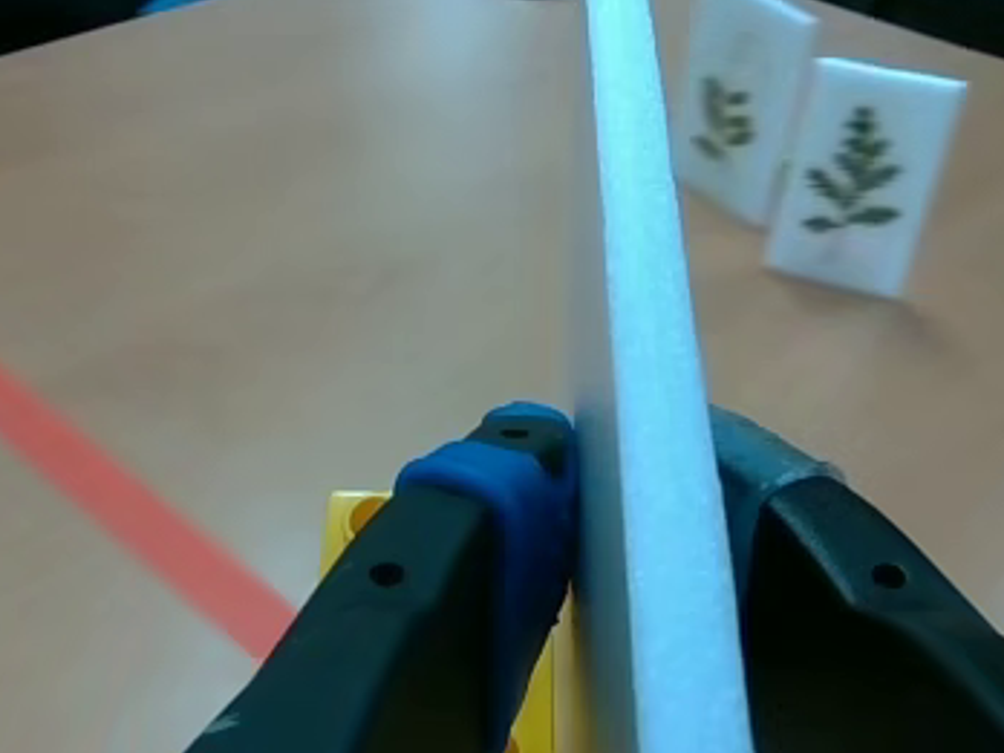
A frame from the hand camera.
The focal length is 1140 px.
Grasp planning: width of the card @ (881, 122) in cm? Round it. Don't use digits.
Six centimetres
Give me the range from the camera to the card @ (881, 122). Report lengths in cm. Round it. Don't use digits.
Forty-three centimetres
